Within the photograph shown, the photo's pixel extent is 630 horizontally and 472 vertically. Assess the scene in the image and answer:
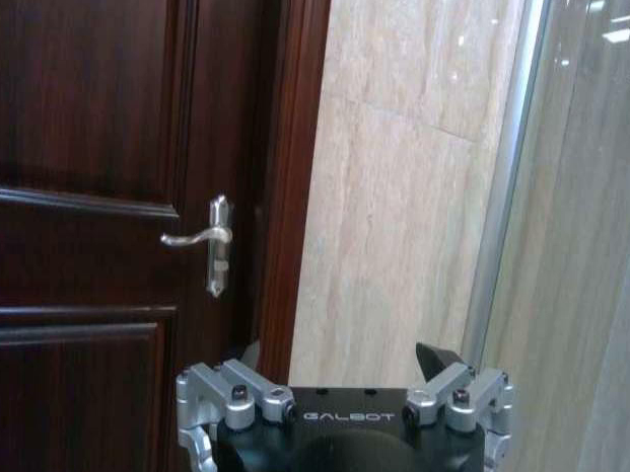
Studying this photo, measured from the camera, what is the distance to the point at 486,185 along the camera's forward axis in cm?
80.3

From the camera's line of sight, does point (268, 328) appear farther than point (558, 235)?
No

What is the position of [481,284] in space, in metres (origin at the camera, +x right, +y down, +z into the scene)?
(0.416, 0.090, 0.815)

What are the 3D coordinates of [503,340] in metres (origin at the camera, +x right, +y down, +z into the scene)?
(0.484, 0.202, 0.832)

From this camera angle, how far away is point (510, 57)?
2.540ft

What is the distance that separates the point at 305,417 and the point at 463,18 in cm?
76.3

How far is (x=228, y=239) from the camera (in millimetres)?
631

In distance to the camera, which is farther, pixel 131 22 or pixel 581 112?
pixel 581 112

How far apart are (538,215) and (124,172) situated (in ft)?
2.915

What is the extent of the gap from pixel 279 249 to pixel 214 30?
31.2 cm

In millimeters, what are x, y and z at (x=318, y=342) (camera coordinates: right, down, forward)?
(7, 161, 664)

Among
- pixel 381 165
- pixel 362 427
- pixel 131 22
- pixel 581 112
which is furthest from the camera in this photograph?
pixel 581 112

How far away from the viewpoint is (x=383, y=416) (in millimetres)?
134

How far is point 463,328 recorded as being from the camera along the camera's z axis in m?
0.842

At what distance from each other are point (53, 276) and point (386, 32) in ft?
2.171

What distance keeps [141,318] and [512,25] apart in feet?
3.041

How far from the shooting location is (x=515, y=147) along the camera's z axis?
77.4cm

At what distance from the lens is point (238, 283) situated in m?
0.666

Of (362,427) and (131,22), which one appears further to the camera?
(131,22)

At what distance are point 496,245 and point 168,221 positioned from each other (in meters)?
0.736

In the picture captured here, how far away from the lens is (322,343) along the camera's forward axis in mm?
667

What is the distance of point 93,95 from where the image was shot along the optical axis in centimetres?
53.6

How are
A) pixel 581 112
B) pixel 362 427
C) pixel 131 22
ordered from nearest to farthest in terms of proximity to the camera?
pixel 362 427 → pixel 131 22 → pixel 581 112
